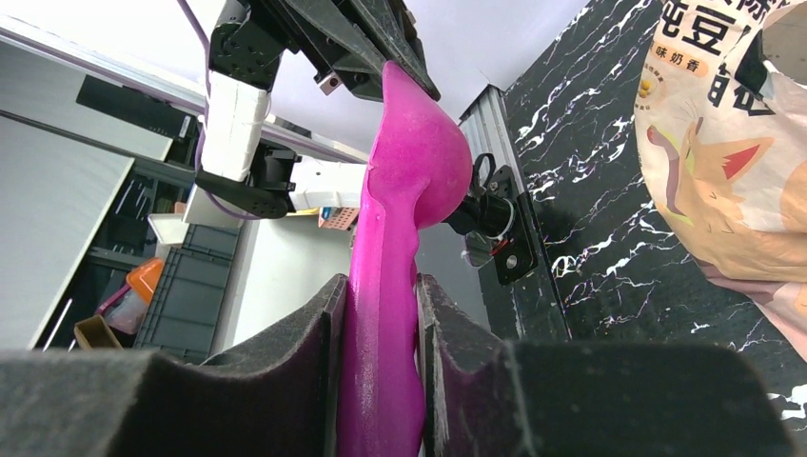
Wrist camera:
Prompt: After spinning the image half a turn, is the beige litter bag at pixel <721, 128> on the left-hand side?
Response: yes

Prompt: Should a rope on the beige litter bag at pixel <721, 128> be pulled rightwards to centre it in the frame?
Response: no

